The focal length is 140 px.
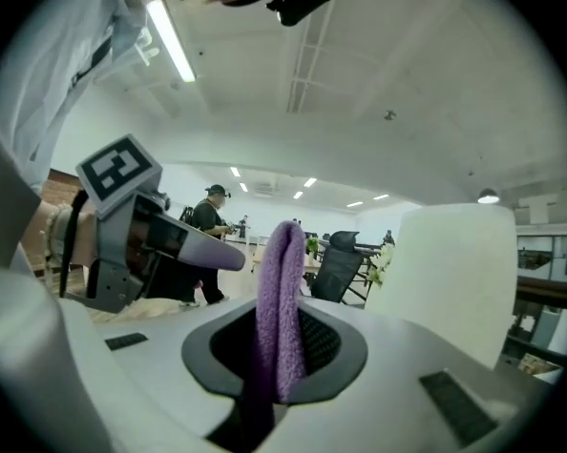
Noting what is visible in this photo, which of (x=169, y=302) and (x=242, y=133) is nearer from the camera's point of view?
(x=169, y=302)

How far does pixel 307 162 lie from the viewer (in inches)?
100.95

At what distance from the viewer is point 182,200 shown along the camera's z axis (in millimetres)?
3974

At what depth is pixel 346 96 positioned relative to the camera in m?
2.042

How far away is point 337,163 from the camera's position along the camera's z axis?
8.591ft

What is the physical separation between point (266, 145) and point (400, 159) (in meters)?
3.048

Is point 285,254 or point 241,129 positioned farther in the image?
point 241,129

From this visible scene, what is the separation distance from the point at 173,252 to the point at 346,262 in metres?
1.143

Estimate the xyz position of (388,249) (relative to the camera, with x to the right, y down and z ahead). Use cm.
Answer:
(41.4, 9.3, 50.2)

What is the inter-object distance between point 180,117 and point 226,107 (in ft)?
3.510

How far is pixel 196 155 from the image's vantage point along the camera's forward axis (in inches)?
91.53

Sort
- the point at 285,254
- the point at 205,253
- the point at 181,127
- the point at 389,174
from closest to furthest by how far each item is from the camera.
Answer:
the point at 285,254 < the point at 205,253 < the point at 181,127 < the point at 389,174

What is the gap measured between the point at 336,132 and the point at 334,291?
2.922 metres

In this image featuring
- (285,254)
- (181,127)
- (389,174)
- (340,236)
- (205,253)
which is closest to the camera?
(285,254)

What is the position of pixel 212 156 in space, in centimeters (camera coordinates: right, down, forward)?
(-133.3, -131.2, 236.4)

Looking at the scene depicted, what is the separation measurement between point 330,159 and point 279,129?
1168 mm

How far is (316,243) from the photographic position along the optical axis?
1.673 metres

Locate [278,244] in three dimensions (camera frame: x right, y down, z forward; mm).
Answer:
(-4, 13, 100)

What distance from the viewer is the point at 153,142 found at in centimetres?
218.3

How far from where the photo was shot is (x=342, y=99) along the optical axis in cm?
213.2

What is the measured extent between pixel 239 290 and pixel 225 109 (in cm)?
357.0

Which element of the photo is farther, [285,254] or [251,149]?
[251,149]

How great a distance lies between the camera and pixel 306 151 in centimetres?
253.9
